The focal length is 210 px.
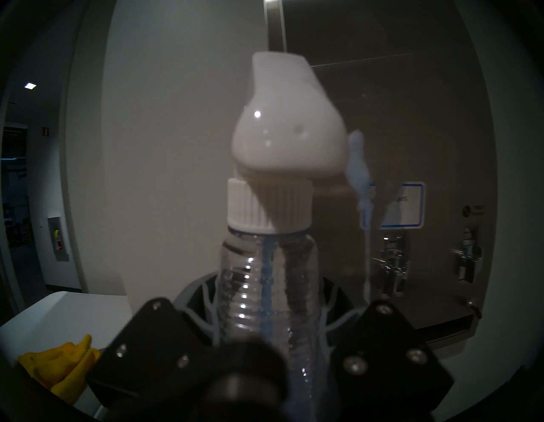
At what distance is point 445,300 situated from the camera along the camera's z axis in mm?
257

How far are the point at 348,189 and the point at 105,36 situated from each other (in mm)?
912

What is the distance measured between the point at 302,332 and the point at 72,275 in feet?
3.150

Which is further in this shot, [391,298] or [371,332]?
[391,298]

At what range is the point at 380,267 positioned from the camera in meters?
0.253

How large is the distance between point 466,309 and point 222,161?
438 millimetres

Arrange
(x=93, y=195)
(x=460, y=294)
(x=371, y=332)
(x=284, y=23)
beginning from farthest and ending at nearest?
(x=93, y=195) → (x=460, y=294) → (x=284, y=23) → (x=371, y=332)

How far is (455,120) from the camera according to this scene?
0.225 meters

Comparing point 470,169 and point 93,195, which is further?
point 93,195

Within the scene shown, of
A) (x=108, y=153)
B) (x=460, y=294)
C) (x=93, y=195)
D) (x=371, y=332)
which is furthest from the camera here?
(x=93, y=195)

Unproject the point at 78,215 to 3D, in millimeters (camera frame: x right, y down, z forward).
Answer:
(-655, 10, 599)

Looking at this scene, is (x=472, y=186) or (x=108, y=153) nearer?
(x=472, y=186)

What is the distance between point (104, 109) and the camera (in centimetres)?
29.1

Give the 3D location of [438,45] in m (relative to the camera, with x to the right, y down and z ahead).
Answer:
(0.230, -0.228, 0.211)

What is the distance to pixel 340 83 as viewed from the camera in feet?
0.743

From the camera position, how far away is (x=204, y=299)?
0.091m

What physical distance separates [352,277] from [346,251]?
1.43 inches

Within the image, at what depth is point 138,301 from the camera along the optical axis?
332 millimetres

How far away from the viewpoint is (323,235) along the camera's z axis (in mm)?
251

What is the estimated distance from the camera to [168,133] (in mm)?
291

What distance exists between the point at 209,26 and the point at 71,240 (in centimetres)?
80.7

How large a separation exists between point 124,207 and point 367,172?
0.360 metres

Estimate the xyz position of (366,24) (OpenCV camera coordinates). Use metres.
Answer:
(0.120, -0.236, 0.213)
